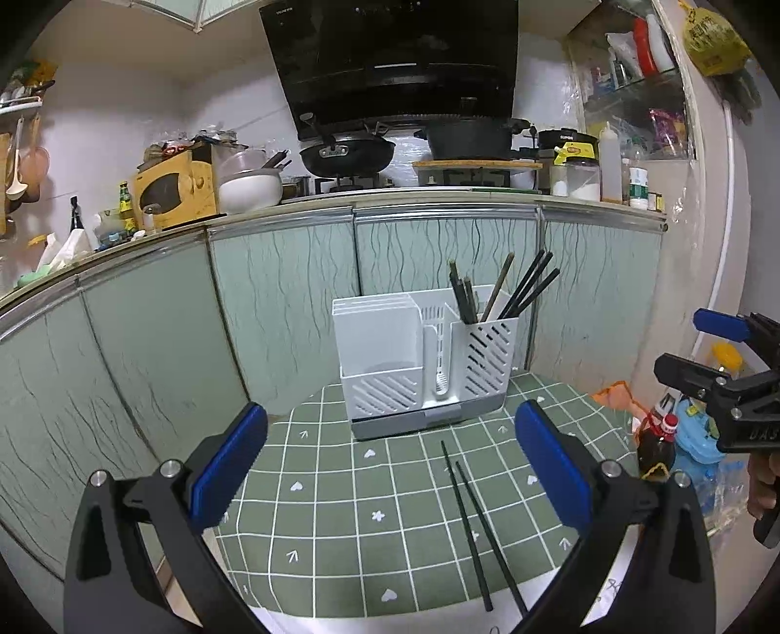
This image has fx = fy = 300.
Operator: Hey, in this wrist-cam shot, is the white utensil holder at (424,361) down or up from the green checked cloth at (351,507)?
Robot: Up
Operator: If the gripper fingers can only open to 10 cm, is the white utensil holder at (424,361) narrow enough to fit between them? (yes/no)
Robot: No
Operator: Depth from the camera, the green checked cloth at (351,507) as reference: is the wok at (346,154) farther or closer?
Robot: Farther
Operator: On screen, must the wok at (346,154) move down or up to reach the green checked cloth at (351,507)?
Robot: Down
